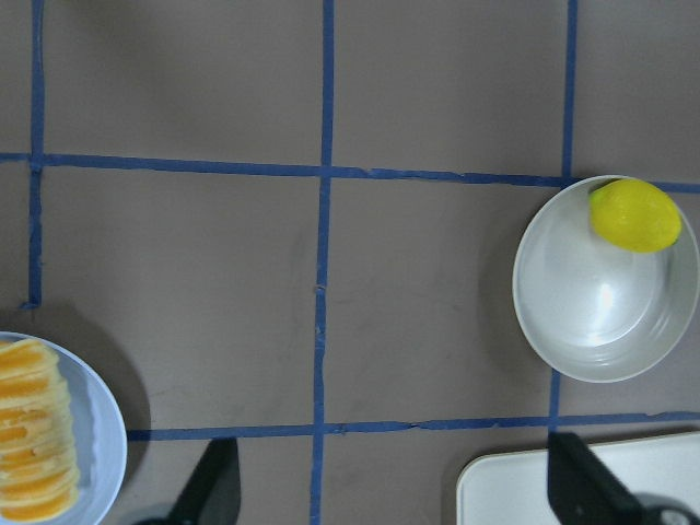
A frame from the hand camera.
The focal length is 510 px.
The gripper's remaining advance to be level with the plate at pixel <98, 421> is 26.9cm.
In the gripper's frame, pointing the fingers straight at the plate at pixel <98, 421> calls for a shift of 23.3cm to the left and 11.1cm down.
